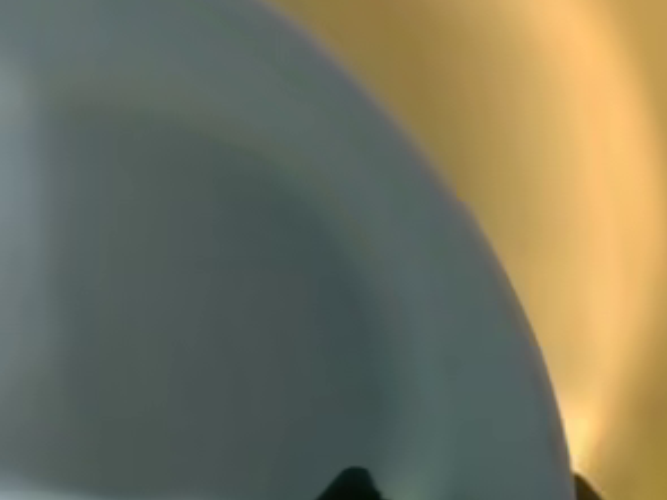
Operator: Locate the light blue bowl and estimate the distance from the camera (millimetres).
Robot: (73, 292), 108 millimetres
